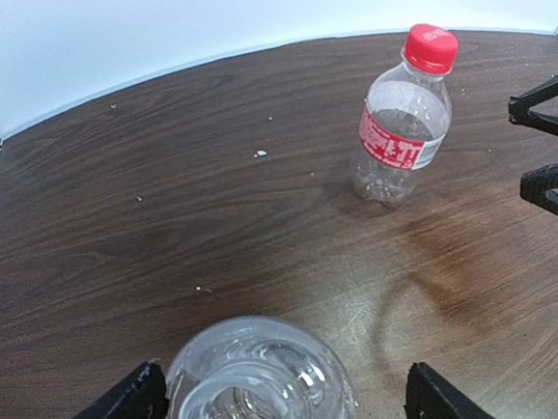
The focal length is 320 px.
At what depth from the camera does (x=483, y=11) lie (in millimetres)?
434

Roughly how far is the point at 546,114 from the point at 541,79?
0.09 metres

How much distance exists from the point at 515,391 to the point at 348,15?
49.6 centimetres

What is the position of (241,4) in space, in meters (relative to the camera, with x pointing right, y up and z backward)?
(-0.048, 0.265, -0.361)

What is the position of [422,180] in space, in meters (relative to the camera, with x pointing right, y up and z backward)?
(0.139, 0.029, -0.294)

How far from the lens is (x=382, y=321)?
23.5 cm

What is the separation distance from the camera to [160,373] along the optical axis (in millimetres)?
94

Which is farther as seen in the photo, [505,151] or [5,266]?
[505,151]

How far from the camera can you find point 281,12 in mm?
385

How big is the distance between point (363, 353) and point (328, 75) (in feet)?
1.01

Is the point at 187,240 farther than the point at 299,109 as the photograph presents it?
No

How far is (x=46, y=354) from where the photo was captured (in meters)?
0.22

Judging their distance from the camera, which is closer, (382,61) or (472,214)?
(472,214)

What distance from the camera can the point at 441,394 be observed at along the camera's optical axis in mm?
68

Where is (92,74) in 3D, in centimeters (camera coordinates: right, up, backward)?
(-25.9, 18.7, -37.4)

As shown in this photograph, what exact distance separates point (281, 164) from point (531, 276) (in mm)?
269

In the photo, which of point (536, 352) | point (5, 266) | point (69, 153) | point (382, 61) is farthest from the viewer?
point (382, 61)

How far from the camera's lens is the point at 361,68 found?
37.6 centimetres

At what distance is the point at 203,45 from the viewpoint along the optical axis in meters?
0.40

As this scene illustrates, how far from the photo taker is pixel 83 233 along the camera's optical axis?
11.04 inches

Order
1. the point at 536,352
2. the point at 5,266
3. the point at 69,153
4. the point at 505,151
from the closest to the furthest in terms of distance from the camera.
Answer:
the point at 536,352 → the point at 5,266 → the point at 505,151 → the point at 69,153

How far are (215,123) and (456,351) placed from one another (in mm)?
318

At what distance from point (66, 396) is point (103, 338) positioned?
0.224 feet
